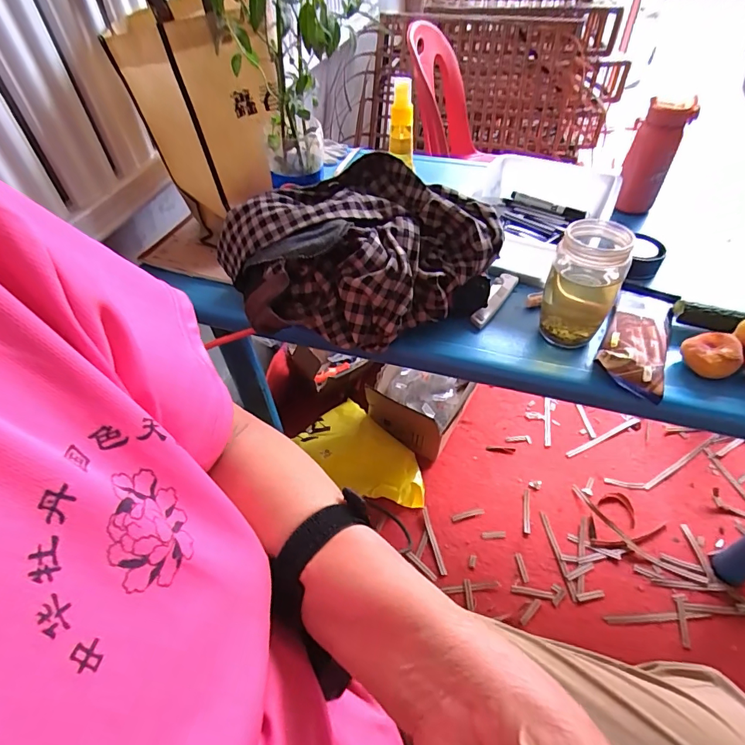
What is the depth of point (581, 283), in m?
0.47
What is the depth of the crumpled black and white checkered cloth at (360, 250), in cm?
52.2
